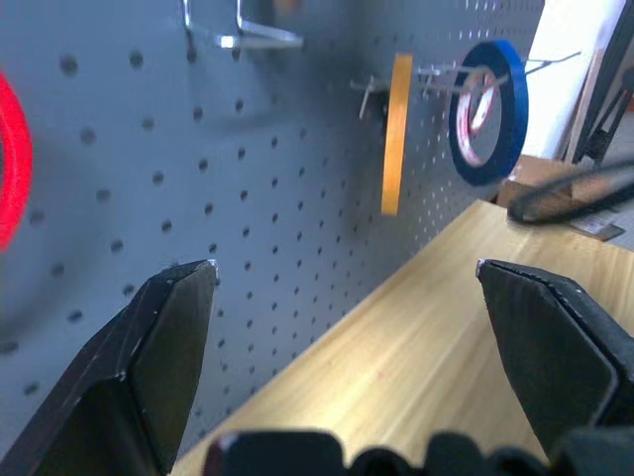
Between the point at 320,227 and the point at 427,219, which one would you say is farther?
the point at 427,219

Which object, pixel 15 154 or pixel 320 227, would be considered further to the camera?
pixel 320 227

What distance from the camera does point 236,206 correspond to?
0.218 metres

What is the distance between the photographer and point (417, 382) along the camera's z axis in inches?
12.91

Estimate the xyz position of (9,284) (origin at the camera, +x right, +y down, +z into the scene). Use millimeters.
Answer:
(-113, 16, 141)

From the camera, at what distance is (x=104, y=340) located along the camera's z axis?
0.067 meters

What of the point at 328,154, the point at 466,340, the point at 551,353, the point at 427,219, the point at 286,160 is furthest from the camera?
the point at 427,219

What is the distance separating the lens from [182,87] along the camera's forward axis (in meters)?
0.165

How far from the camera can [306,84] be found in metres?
0.224

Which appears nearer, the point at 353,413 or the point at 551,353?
the point at 551,353

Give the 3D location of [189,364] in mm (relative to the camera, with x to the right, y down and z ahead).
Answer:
(-27, 27, 84)

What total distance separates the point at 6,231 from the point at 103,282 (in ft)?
0.248

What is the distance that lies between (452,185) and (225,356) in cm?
37.3

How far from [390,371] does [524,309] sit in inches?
10.61

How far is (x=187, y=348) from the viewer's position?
83mm

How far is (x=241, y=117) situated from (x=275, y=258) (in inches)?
4.02

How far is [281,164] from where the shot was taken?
0.234 meters

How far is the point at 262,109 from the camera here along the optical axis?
20.5 cm

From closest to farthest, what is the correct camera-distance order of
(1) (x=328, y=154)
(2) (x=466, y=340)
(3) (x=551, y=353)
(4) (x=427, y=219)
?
1. (3) (x=551, y=353)
2. (1) (x=328, y=154)
3. (2) (x=466, y=340)
4. (4) (x=427, y=219)

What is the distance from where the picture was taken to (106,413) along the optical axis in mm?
61

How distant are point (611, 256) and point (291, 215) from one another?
19.35 inches

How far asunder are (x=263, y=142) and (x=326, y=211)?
3.61 inches

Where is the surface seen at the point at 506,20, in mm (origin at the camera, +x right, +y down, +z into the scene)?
(214, -246, 427)
